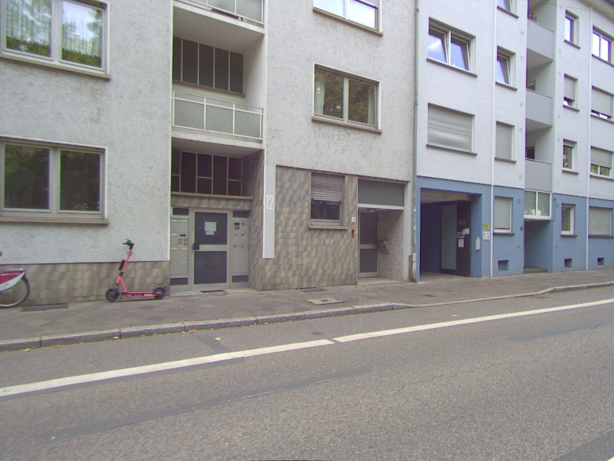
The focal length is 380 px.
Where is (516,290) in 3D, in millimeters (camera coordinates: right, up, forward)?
(6321, -1739, 11663)

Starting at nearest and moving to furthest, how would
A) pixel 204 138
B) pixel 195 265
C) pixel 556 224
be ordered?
pixel 204 138 → pixel 195 265 → pixel 556 224

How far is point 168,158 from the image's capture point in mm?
8393

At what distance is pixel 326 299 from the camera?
8463mm

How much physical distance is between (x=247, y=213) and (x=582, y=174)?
55.7 ft

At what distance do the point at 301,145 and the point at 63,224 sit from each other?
5.87 metres

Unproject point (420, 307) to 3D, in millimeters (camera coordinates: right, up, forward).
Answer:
(2560, -1657, 8613)

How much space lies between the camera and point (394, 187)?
12512mm

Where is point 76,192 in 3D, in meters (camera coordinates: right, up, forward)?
(-7.81, 1.24, 12.51)

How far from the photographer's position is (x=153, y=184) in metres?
8.17

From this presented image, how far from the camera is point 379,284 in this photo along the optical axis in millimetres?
11026

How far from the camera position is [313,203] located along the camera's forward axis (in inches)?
505

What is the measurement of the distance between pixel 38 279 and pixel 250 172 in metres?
5.29

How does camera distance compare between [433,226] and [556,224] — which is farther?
[556,224]

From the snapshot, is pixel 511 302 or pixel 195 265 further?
pixel 195 265

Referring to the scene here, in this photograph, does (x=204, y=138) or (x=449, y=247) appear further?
(x=449, y=247)

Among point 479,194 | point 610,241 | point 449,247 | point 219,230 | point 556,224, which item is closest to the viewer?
point 219,230

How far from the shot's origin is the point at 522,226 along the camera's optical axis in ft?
58.8

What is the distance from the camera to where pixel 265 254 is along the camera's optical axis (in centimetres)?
962

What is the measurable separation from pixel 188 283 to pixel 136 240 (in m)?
1.91

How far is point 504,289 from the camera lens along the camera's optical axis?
38.1 ft

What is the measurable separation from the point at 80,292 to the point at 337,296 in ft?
17.7

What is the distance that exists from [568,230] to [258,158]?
15712mm
